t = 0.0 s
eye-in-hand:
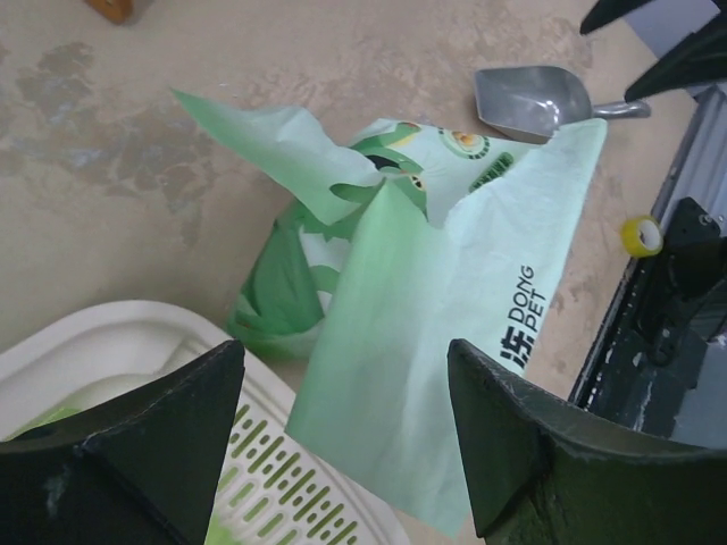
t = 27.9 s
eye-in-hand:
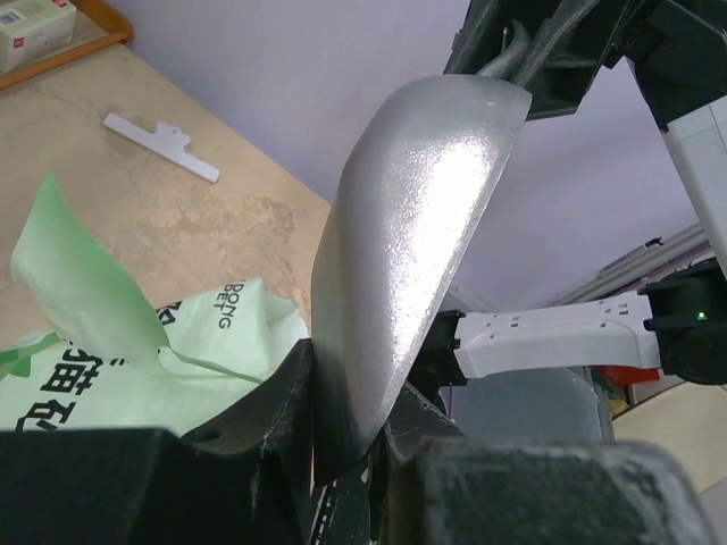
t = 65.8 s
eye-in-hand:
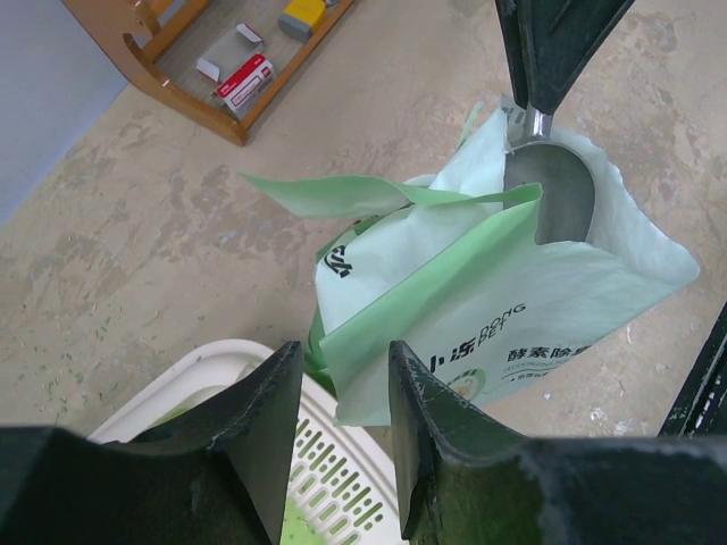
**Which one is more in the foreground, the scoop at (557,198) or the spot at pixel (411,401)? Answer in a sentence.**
The nearer to the camera, of the scoop at (557,198) and the spot at pixel (411,401), is the spot at pixel (411,401).

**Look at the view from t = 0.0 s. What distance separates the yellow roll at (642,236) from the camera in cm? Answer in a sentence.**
From where the picture was taken, the yellow roll at (642,236) is about 51.6 cm away.

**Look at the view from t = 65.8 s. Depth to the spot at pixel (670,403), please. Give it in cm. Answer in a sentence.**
The spot at pixel (670,403) lies at roughly 40.2 cm from the camera.

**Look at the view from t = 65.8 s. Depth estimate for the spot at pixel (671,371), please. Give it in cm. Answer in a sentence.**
Measured from the camera, the spot at pixel (671,371) is 40.9 cm away.

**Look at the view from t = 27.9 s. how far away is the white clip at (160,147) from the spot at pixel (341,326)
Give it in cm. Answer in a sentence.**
As the crow flies, the spot at pixel (341,326) to the white clip at (160,147) is 58.5 cm.

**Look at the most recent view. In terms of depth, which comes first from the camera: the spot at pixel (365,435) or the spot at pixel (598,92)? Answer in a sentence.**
The spot at pixel (365,435) and the spot at pixel (598,92) differ in depth, and the closer of them is the spot at pixel (365,435).

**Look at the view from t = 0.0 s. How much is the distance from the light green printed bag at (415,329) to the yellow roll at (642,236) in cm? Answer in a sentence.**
distance from the light green printed bag at (415,329) to the yellow roll at (642,236) is roughly 46.1 cm

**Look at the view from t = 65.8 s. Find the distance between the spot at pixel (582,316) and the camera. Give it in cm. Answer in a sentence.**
Along the camera's viewing axis, the spot at pixel (582,316) is 23.3 cm out.

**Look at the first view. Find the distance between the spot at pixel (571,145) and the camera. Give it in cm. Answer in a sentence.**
In camera coordinates, the spot at pixel (571,145) has a depth of 27.4 cm.

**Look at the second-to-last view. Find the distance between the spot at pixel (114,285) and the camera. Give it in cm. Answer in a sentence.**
Along the camera's viewing axis, the spot at pixel (114,285) is 21.4 cm out.

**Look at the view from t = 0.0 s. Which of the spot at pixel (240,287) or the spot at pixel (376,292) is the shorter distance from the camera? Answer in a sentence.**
Of the spot at pixel (376,292) and the spot at pixel (240,287), the one nearer the lens is the spot at pixel (376,292).

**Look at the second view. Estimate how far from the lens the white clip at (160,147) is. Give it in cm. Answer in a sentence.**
The white clip at (160,147) is at a depth of 58.2 cm.

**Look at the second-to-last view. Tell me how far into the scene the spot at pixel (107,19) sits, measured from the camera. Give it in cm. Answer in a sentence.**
The camera is separated from the spot at pixel (107,19) by 63.1 cm.

